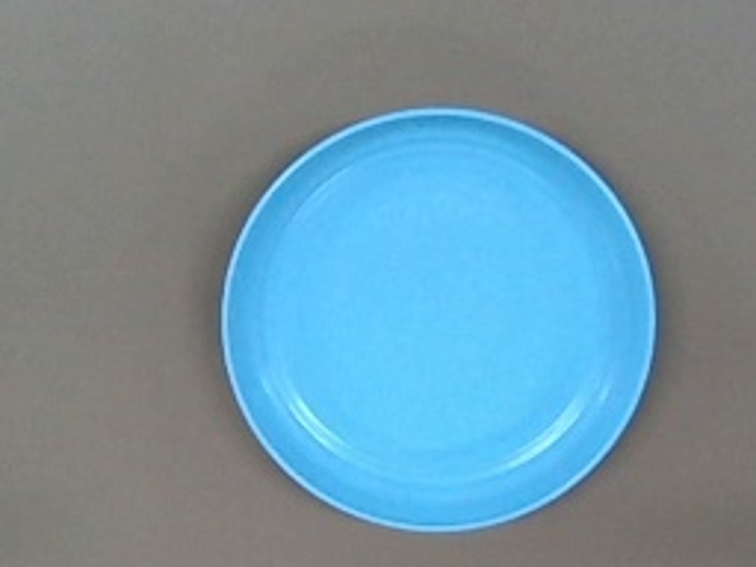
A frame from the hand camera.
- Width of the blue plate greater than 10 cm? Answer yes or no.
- yes
